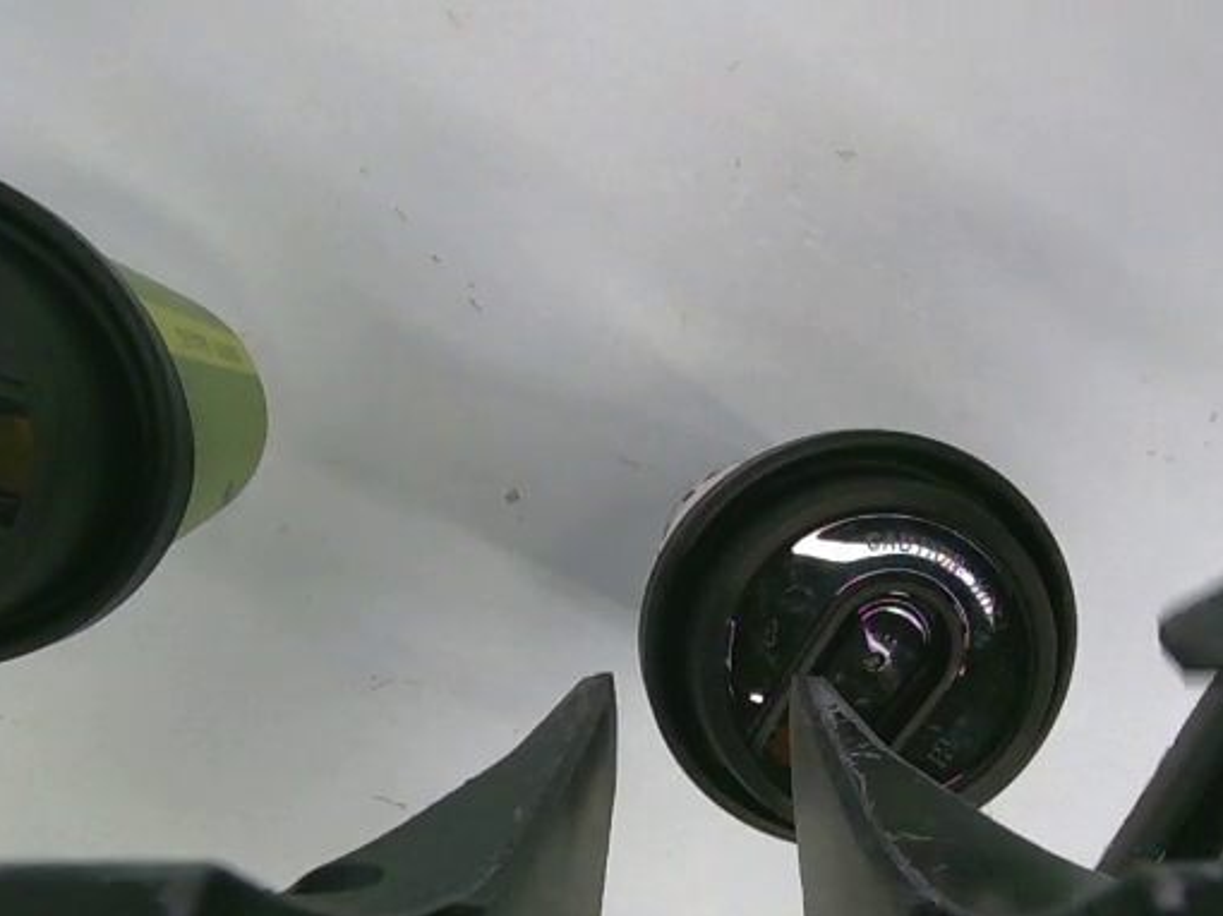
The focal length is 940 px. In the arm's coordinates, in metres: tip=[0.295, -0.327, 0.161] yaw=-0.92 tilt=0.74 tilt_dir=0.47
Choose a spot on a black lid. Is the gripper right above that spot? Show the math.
Black lid: at (63, 413)
Going straight down, the gripper lands at: (685, 663)
Error right in the image ≈ -0.101 m
Error up in the image ≈ 0.046 m
Image right, in the arm's axes = (cos(yaw), sin(yaw)) = (cos(-0.92), sin(-0.92)) = (0.606, -0.796)
Image up, in the arm's axes = (-sin(yaw), cos(yaw)) = (0.796, 0.606)
Move = error right × image right + error up × image up = -0.101 × (0.606, -0.796) + 0.046 × (0.796, 0.606) = (-0.025, 0.108) m
New position = tip + move = (0.295, -0.327) + (-0.025, 0.108) = (0.270, -0.219) m
Distance to move = √((-0.025)² + 0.108²) = 0.111 m
Lined up (within 0.02 m)? 0.111 ≥ 0.02, so no
